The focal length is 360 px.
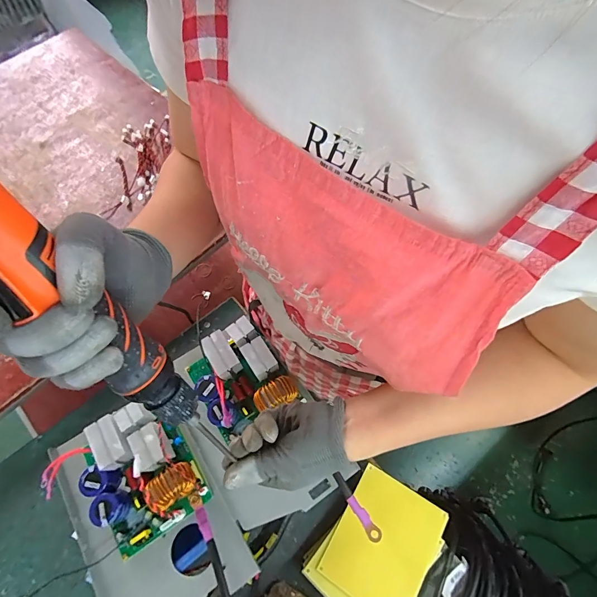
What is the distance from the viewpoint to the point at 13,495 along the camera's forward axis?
1.768 feet

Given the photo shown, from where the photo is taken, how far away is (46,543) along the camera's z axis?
515 mm

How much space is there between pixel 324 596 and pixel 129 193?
2.424ft

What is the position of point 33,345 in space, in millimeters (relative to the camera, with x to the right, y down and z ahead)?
(-136, 24, 183)

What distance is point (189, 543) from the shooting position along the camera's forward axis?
453 mm

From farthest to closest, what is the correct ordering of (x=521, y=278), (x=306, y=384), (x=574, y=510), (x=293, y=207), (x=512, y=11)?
(x=574, y=510) > (x=306, y=384) > (x=293, y=207) > (x=521, y=278) > (x=512, y=11)

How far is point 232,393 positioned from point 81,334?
0.332 metres

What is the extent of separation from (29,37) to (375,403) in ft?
7.427

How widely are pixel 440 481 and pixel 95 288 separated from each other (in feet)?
4.323

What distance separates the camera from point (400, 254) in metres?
0.196

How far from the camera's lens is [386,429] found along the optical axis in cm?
32.2

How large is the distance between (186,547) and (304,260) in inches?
16.76

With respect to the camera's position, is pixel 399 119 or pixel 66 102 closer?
pixel 399 119

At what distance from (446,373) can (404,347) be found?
27 millimetres

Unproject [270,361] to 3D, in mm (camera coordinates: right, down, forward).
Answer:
(-36, 82, 464)

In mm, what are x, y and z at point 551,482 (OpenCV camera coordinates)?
(835, 609, 1177)

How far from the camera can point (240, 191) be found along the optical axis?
0.241m

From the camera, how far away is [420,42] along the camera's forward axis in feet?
0.509

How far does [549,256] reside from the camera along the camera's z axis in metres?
0.162

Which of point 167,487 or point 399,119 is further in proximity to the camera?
point 167,487

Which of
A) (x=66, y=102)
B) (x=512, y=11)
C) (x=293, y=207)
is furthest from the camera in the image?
(x=66, y=102)

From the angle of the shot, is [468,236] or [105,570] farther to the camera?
[105,570]

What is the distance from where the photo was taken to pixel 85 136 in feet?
2.578
